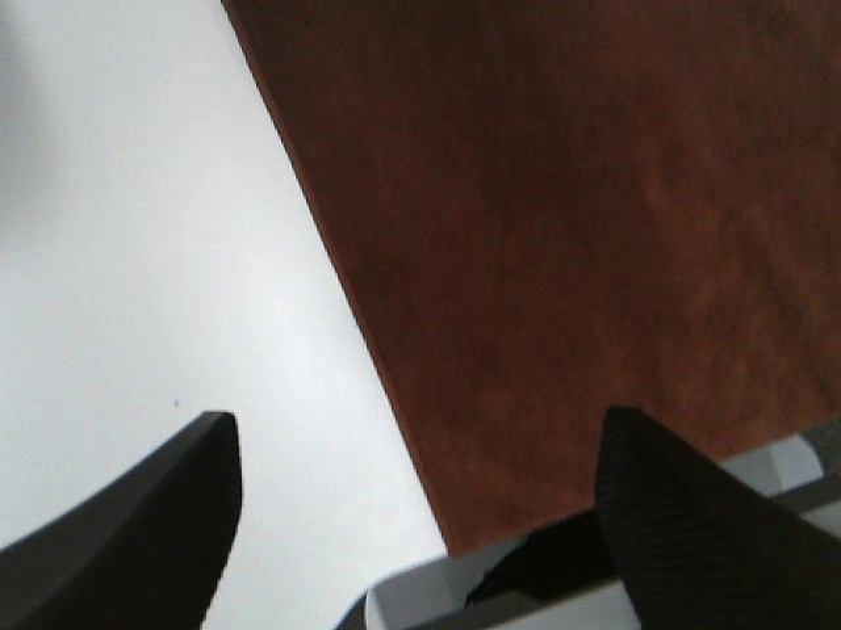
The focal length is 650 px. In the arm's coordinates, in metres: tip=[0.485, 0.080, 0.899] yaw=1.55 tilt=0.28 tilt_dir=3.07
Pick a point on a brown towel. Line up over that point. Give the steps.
Brown towel: at (576, 200)
Spot straight below the gripper: (404, 326)
Error right in the image ≈ 0.075 m
Error up in the image ≈ 0.058 m
Image right, in the arm's axes = (cos(yaw), sin(yaw)) = (cos(1.55), sin(1.55)) = (0.021, 1.000)
Image up, in the arm's axes = (-sin(yaw), cos(yaw)) = (-1.000, 0.021)
Move = error right · image right + error up · image up = 0.075 · (0.021, 1.000) + 0.058 · (-1.000, 0.021) = (-0.056, 0.076) m
New position = tip + move = (0.485, 0.080) + (-0.056, 0.076) = (0.429, 0.156) m
Length of the move = √((-0.056)² + 0.076²) = 0.094 m
Lined up to begin with (within 0.02 m)? 0.094 ≥ 0.02, so no
